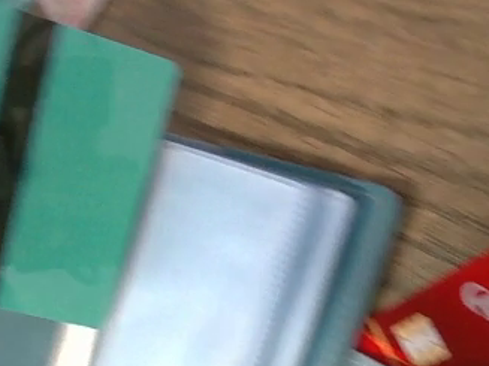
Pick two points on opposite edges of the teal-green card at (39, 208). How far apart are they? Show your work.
True size ≈ 8.4 cm
Opposite edges: (11, 309), (88, 34)
Size in pixels = √((88 − 11)² + (309 − 34)²) = 286 px
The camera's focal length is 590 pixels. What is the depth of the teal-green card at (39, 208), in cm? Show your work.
Distance = focal length × true size ÷ size in pixels = 590 × 8.4 ÷ 286 = 17.3 cm
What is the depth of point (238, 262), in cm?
15.8
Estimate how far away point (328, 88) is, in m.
0.159
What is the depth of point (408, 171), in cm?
14.4
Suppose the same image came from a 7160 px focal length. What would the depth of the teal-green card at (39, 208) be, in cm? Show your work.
Distance = focal length × true size ÷ size in pixels = 7160 × 8.4 ÷ 286 = 210.3 cm
